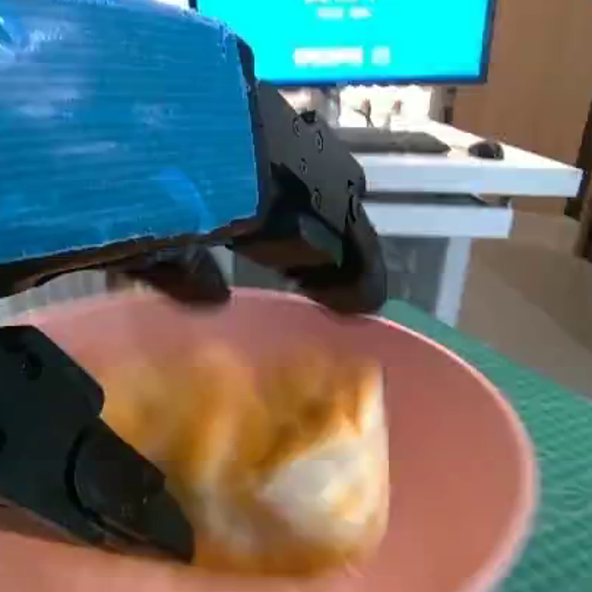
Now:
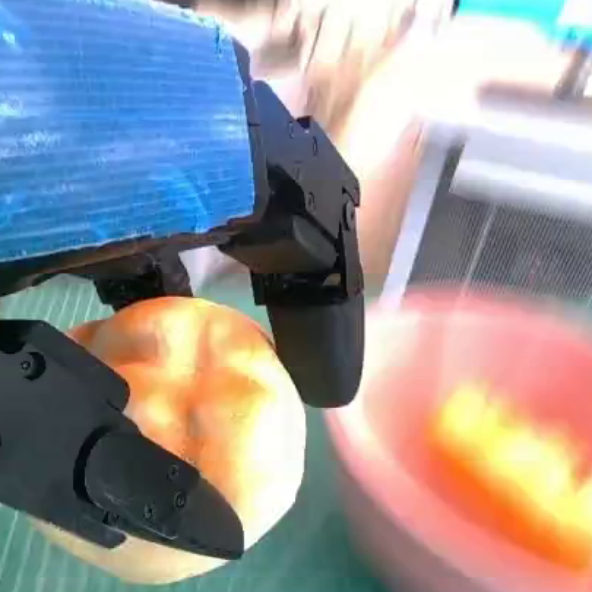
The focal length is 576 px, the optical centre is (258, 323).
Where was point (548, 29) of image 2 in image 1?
[291, 68]
